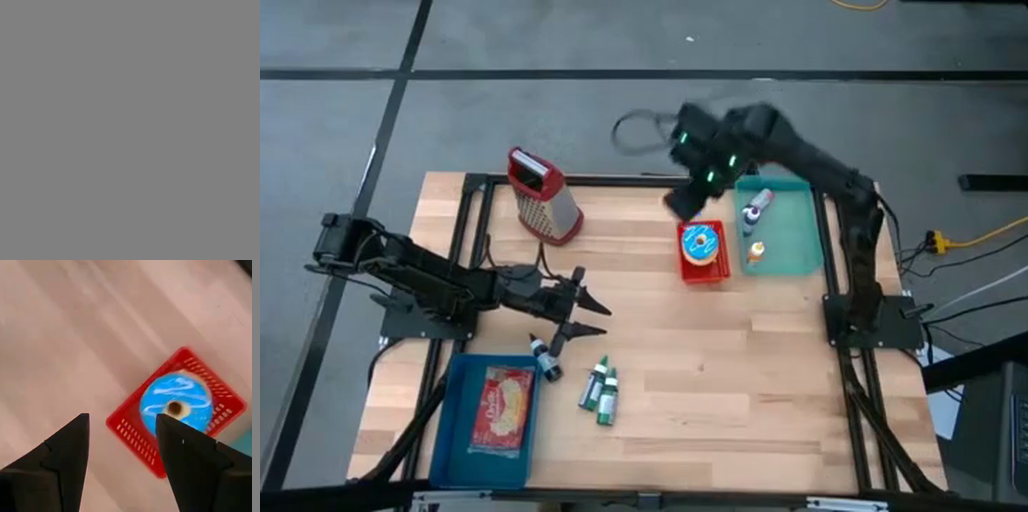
lens-to-donut at (175, 404) distance ... 27.0 centimeters.
lateral gap from the jaws to the donut at (175, 404) ... 7.4 centimeters right.
